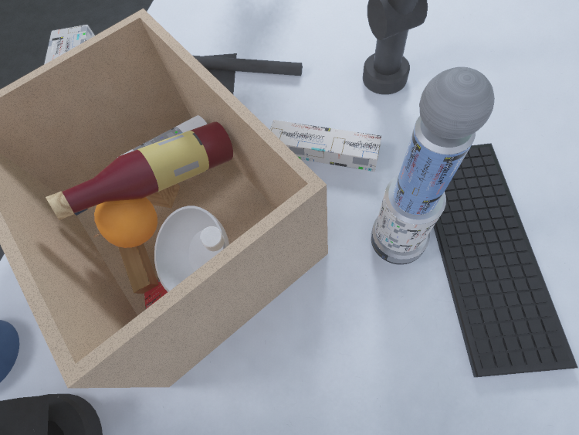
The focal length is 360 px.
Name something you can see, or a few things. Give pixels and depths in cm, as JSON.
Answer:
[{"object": "block", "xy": [138, 269], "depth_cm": 52.8}, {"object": "cylinder", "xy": [212, 239], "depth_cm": 41.9}, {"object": "keyboard", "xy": [496, 275], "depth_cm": 52.1}, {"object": "ball", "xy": [456, 103], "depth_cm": 27.1}]

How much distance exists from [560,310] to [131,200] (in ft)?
2.008

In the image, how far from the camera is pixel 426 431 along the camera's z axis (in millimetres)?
463

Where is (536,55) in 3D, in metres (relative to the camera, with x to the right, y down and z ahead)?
(0.485, -0.319, 0.702)

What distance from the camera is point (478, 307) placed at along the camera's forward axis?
0.505 m

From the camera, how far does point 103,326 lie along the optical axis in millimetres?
432

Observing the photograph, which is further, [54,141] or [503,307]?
[54,141]

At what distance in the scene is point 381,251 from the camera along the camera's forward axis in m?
0.539

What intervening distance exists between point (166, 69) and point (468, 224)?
54.9 cm

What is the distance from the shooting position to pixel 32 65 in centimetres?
190.2

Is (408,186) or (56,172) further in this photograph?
(56,172)

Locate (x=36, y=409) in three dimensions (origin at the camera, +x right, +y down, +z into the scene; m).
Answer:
(-0.290, 0.221, 0.423)

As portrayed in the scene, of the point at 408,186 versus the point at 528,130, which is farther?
the point at 528,130

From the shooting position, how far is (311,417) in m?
0.483

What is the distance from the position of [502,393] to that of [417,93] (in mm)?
519

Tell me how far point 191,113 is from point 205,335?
1.384ft

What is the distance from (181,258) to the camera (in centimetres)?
51.4

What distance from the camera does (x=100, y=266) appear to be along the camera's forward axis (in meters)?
0.571
